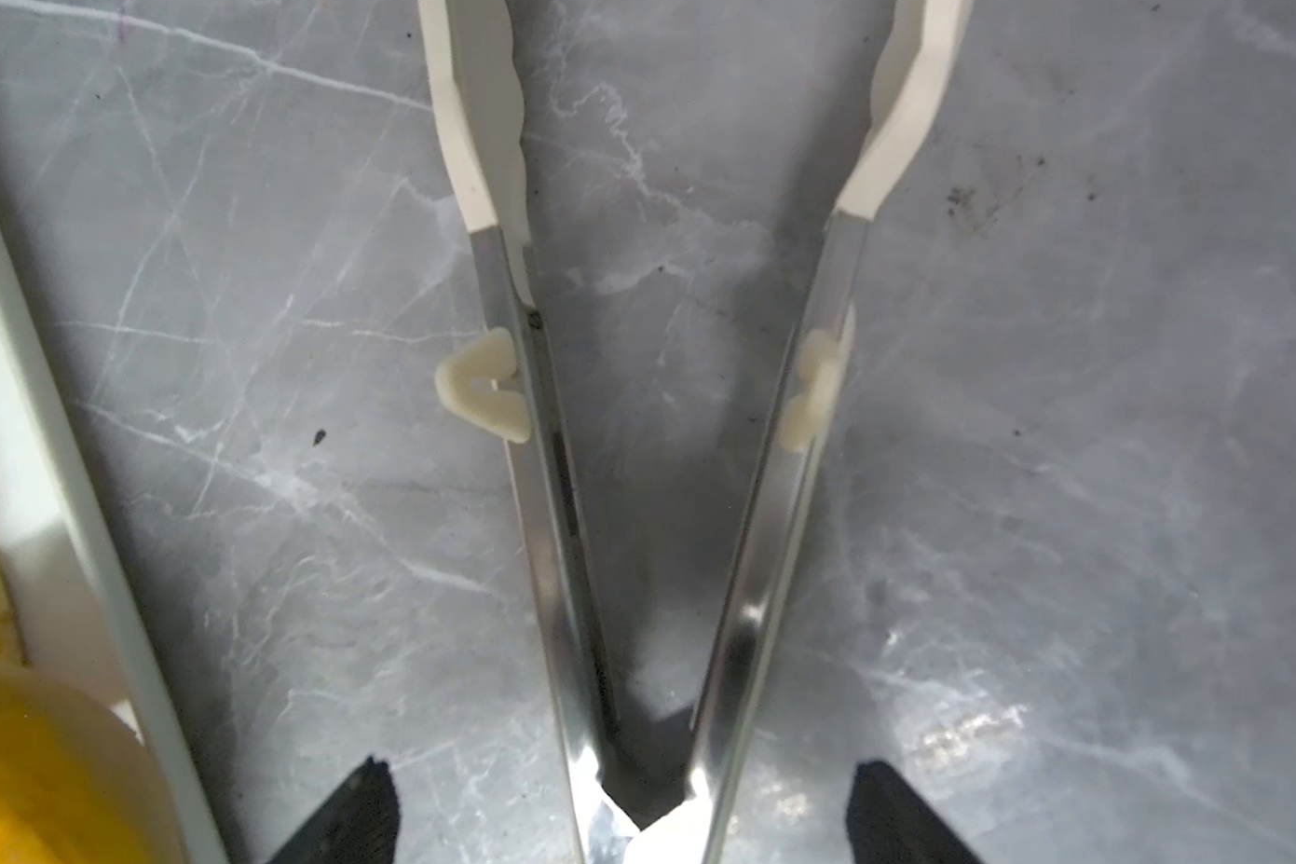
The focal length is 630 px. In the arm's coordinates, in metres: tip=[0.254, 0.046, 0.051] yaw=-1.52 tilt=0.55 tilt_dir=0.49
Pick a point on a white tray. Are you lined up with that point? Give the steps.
White tray: at (38, 453)
Spot straight below the gripper: (658, 692)
Offset right in the image ≈ -0.159 m
Offset up in the image ≈ 0.048 m
Image right, in the arm's axes = (cos(yaw), sin(yaw)) = (cos(-1.52), sin(-1.52)) = (0.051, -0.999)
Image up, in the arm's axes = (-sin(yaw), cos(yaw)) = (0.999, 0.051)
Move = offset right × image right + offset up × image up = -0.159 × (0.051, -0.999) + 0.048 × (0.999, 0.051) = (0.040, 0.161) m
Target = tip + move = (0.254, 0.046) + (0.040, 0.161) = (0.294, 0.207) m
Length of the move = √(0.040² + 0.161²) = 0.166 m
Lined up (within 0.02 m)? 0.166 ≥ 0.02, so no
